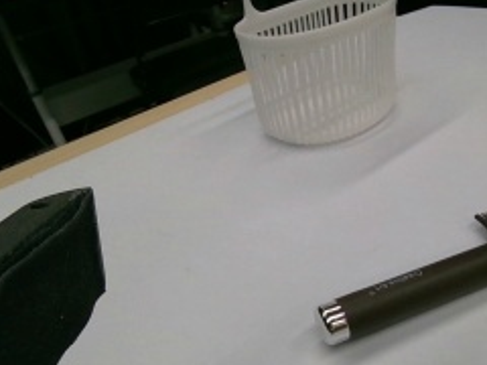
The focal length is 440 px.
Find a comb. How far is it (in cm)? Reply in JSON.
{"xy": [463, 264], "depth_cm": 21.4}
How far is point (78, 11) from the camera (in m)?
1.625
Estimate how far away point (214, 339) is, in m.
0.219
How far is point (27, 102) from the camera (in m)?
1.632
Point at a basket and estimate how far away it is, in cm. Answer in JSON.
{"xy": [321, 59], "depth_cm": 31.6}
